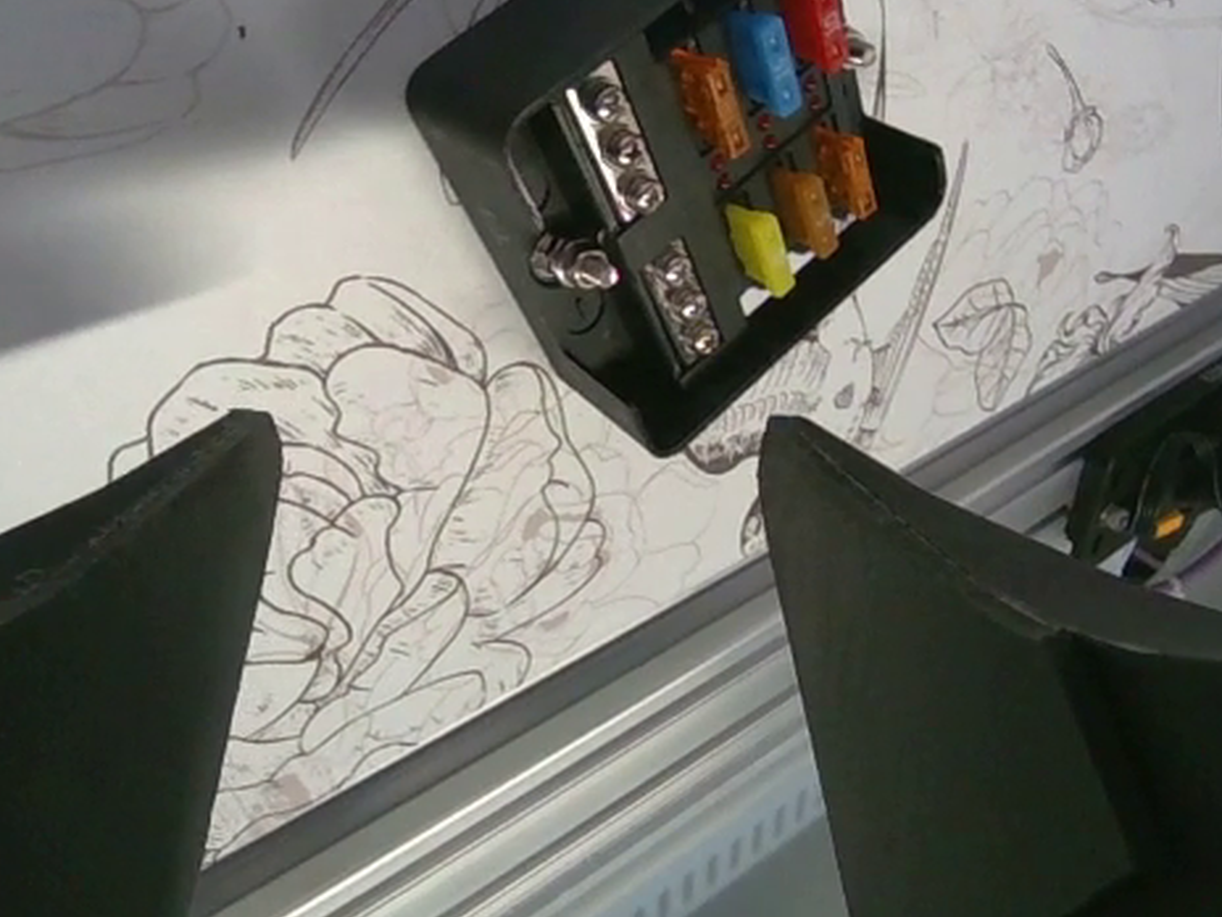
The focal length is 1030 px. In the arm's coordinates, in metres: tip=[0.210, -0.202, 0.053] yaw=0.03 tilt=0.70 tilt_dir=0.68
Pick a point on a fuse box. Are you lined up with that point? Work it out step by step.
Fuse box: pixel (670, 175)
Where the gripper would land if it went straight down: (340, 303)
Error right in the picture ≈ 0.052 m
Error up in the picture ≈ 0.021 m
Picture right, in the arm's axes = (cos(yaw), sin(yaw)) = (cos(0.03), sin(0.03)) = (1.000, 0.030)
Picture up, in the arm's axes = (-sin(yaw), cos(yaw)) = (-0.030, 1.000)
Move = error right × picture right + error up × picture up = 0.052 × (1.000, 0.030) + 0.021 × (-0.030, 1.000) = (0.051, 0.023) m
New position = tip + move = (0.210, -0.202) + (0.051, 0.023) = (0.261, -0.179) m
Distance to move = √(0.051² + 0.023²) = 0.056 m
Lined up (within 0.02 m)? 0.056 ≥ 0.02, so no
